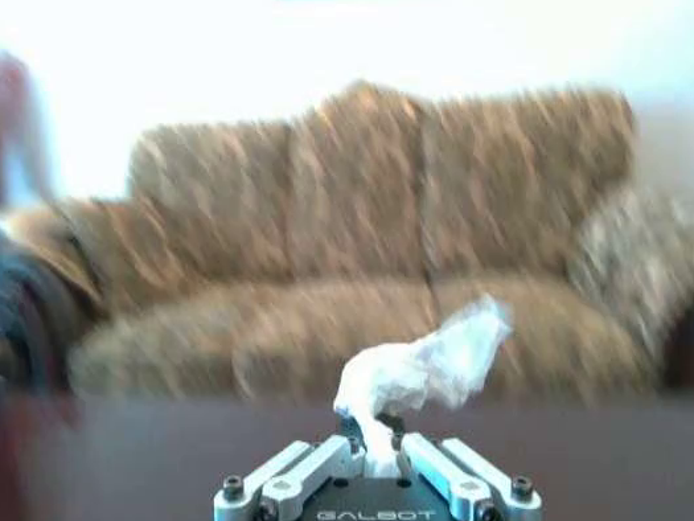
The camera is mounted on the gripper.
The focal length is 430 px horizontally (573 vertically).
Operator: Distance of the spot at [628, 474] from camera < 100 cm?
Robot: Yes
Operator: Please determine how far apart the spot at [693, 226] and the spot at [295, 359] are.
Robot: About 106.1 cm
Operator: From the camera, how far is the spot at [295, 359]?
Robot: About 117.1 cm
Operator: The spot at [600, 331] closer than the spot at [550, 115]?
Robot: Yes
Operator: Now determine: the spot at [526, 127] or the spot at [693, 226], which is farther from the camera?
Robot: The spot at [526, 127]
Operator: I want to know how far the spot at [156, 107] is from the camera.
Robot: About 213.2 cm
